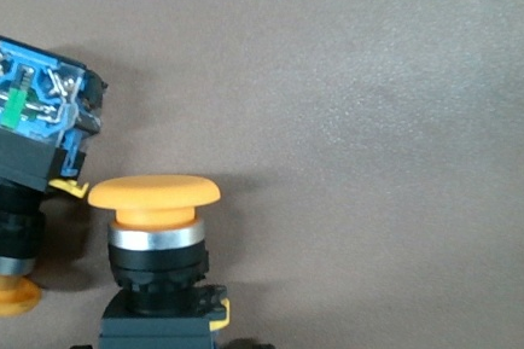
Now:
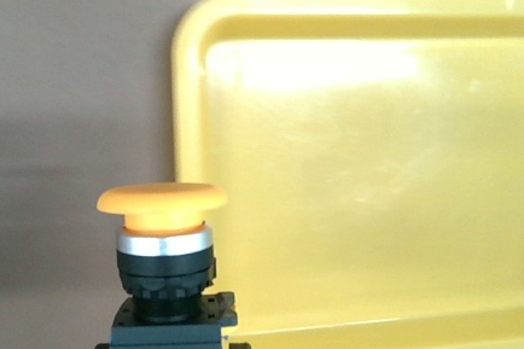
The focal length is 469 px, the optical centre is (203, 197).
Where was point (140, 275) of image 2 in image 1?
moved
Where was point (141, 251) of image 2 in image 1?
moved
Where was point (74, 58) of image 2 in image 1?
[429, 33]
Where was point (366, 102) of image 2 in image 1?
out of view
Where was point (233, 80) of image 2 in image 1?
out of view
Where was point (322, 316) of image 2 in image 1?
out of view
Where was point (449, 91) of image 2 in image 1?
out of view
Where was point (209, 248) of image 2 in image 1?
moved
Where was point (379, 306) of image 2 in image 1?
out of view
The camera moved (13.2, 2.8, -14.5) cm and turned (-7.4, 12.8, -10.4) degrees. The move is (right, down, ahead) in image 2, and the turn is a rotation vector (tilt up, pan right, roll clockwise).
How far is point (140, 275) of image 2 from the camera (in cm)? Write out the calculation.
Same point in image 1: it moved, so can't triangulate
Estimated depth ≈ 13.6 cm
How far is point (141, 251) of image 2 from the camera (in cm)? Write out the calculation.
Same point in image 1: it moved, so can't triangulate
Estimated depth ≈ 13.4 cm
